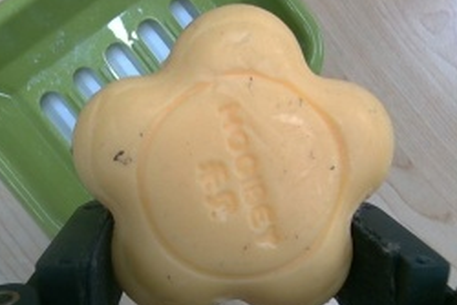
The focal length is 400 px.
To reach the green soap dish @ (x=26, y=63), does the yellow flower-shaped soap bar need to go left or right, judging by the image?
left

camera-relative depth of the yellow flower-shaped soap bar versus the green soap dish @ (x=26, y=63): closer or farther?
closer

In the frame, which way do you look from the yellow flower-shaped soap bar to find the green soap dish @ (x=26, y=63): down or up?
up

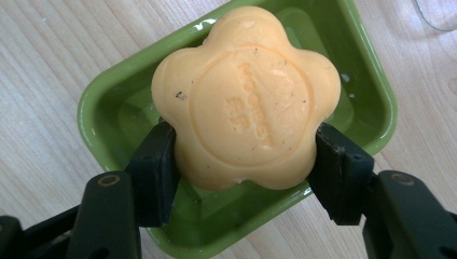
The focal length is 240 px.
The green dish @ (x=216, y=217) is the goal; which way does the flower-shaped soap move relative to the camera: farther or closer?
farther

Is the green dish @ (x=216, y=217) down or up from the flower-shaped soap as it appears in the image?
down

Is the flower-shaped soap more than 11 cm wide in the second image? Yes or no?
no

